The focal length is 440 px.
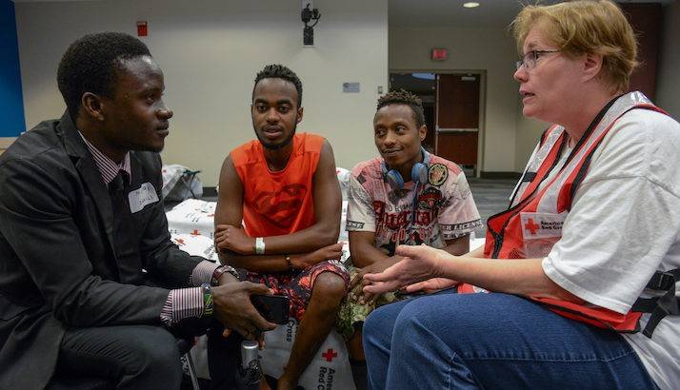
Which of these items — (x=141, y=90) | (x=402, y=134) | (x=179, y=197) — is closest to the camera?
(x=141, y=90)

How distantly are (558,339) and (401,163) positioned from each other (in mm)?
975

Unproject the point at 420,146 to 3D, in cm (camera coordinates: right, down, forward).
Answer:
(32, -19, 174)

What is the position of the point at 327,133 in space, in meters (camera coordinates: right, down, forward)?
(-0.16, -0.77, 5.57)

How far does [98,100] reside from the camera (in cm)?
114

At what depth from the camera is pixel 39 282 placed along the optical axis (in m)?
0.97

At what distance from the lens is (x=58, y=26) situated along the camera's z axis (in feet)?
17.8

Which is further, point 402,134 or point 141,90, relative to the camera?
point 402,134

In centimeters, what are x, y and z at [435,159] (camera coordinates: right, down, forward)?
(37, -14, 173)

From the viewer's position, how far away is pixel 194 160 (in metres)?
5.68

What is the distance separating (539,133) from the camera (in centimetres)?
696

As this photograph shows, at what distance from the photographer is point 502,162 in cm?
808

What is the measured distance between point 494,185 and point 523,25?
6.36m

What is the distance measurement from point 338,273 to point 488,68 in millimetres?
7243

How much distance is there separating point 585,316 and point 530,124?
7172 mm

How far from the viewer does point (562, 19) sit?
2.96 ft

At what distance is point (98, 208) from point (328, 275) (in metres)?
0.70

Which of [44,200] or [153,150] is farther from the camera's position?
[153,150]

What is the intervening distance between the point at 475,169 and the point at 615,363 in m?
7.88

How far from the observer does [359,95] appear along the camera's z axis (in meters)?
5.46

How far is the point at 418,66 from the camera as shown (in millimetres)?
7676

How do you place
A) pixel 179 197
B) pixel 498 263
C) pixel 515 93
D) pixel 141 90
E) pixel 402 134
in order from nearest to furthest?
pixel 498 263
pixel 141 90
pixel 402 134
pixel 179 197
pixel 515 93

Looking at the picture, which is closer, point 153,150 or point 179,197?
point 153,150
